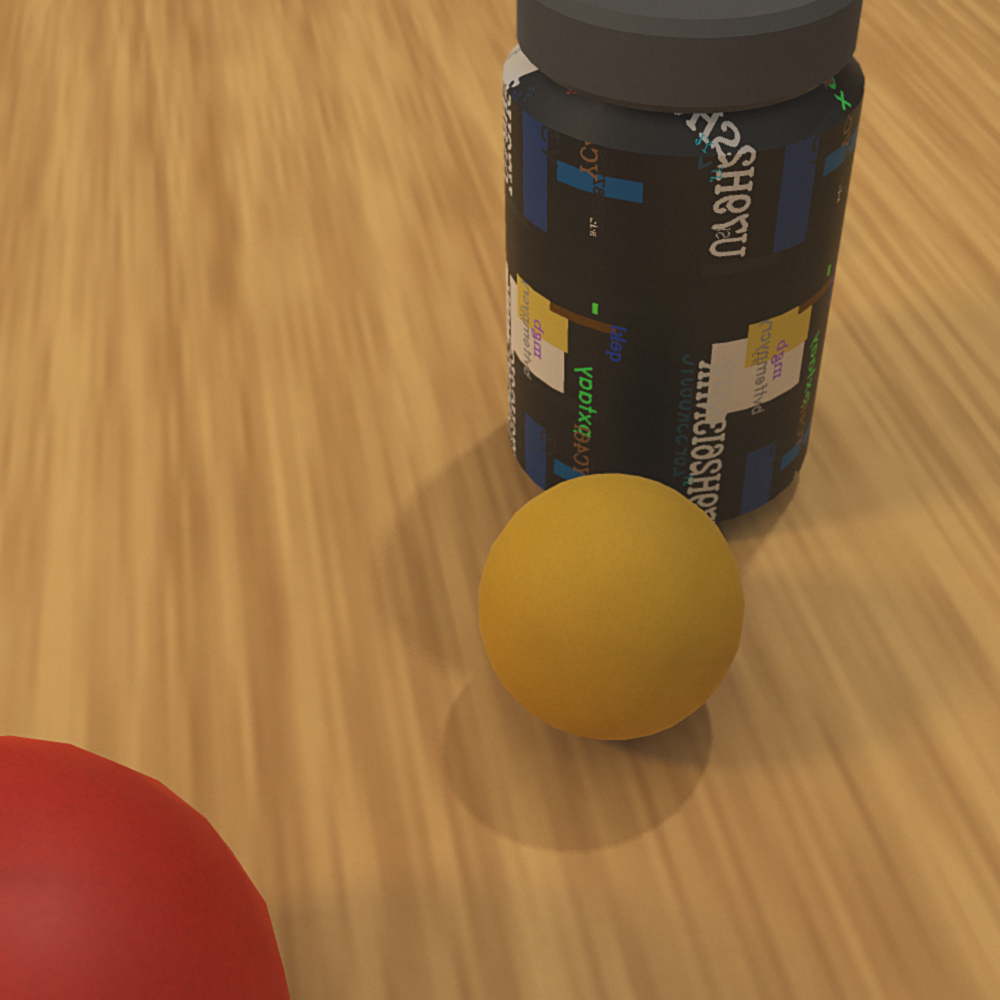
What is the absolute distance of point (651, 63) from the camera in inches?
8.43

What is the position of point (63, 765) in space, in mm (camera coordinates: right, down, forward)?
(-50, 30, 161)

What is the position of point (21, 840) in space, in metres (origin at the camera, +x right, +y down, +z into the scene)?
(-0.050, 0.036, 0.148)

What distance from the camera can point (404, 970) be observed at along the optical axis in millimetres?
209

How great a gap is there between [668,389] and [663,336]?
1.1cm

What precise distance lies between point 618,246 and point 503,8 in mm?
274

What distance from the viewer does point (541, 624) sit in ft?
0.707

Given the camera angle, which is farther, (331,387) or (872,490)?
(331,387)

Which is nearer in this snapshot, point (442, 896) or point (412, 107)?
point (442, 896)

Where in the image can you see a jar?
(674, 236)

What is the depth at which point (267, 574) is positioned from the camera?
272mm

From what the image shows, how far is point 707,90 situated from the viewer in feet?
0.708

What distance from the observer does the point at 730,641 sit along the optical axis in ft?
0.729

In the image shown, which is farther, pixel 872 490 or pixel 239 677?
pixel 872 490

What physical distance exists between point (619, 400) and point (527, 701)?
60mm

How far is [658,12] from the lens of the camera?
0.698 feet

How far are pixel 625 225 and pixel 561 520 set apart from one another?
0.050m

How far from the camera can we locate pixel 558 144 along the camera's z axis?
229 mm
